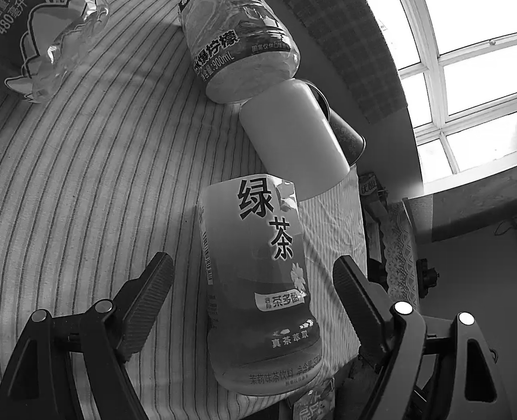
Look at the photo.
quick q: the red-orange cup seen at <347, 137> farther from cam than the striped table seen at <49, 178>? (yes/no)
Yes
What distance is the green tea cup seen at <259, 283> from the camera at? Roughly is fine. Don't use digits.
Four inches
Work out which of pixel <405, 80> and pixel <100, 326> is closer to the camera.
Pixel <100, 326>
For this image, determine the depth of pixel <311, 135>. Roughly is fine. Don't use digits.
Seven inches
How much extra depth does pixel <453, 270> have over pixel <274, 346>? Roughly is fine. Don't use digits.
Sixty-two inches
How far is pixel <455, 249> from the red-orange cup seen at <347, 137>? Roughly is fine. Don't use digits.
Eighty-eight inches
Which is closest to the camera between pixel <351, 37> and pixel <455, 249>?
Pixel <351, 37>
